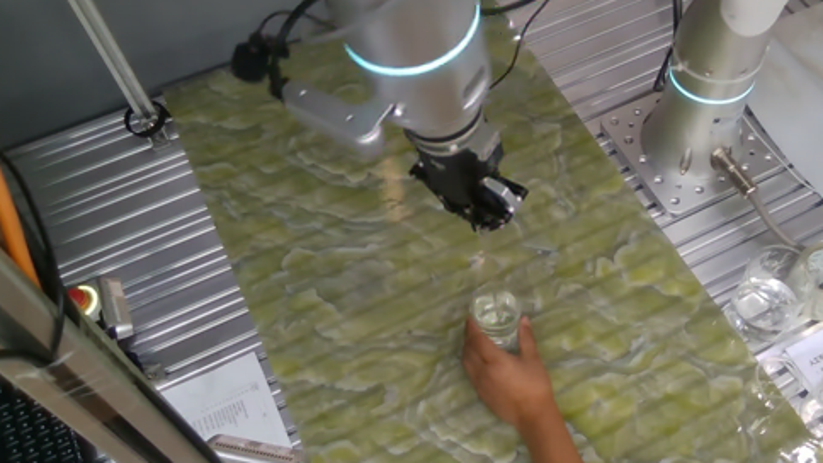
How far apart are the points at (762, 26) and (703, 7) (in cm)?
8.0
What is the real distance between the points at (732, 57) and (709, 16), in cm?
6.9
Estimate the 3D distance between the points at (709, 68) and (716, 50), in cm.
3.4
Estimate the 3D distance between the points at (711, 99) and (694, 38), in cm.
10.1
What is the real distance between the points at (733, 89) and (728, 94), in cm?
1.0
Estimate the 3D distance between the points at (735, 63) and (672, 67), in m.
0.103
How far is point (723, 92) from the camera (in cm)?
109.7
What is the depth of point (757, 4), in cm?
95.9
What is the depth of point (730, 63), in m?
1.050
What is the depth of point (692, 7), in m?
1.029
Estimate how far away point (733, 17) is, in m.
0.978
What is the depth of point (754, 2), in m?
0.954
